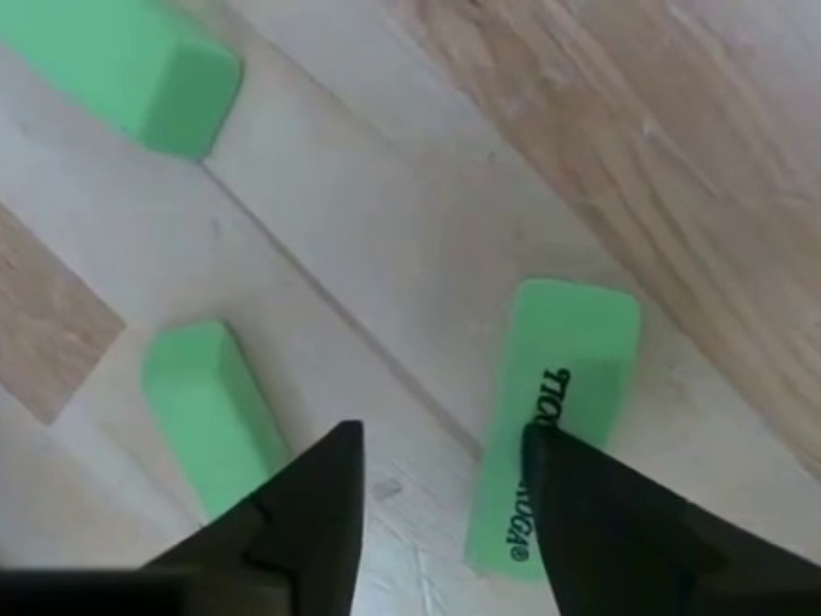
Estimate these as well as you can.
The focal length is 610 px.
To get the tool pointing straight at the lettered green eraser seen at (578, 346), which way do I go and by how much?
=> Go 0.021 meters to the right and 0.020 meters up.
